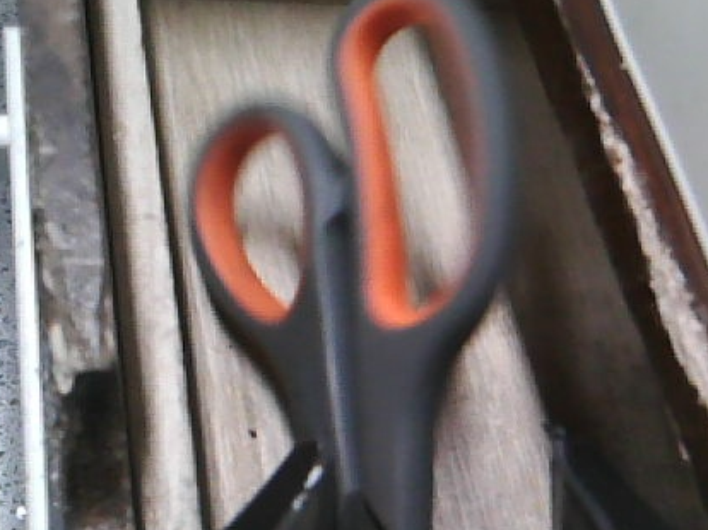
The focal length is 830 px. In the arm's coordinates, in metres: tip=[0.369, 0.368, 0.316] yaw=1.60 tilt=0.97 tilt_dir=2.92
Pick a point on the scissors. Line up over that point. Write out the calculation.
Scissors: at (358, 354)
Where the gripper would land: (425, 526)
Gap right in the image ~ -0.012 m
Gap up in the image ~ 0.026 m
Image right, in the arm's axes = (cos(yaw), sin(yaw)) = (cos(1.60), sin(1.60)) = (-0.029, 1.000)
Image up, in the arm's axes = (-sin(yaw), cos(yaw)) = (-1.000, -0.029)
Move = gap right * image right + gap up * image up = -0.012 * (-0.029, 1.000) + 0.026 * (-1.000, -0.029) = (-0.026, -0.013) m
Target = tip + move = (0.369, 0.368) + (-0.026, -0.013) = (0.343, 0.355) m
Distance to move = sqrt((-0.026)**2 + (-0.013)**2) = 0.029 m
Lined up already (within 0.02 m)? 0.029 >= 0.02, so no
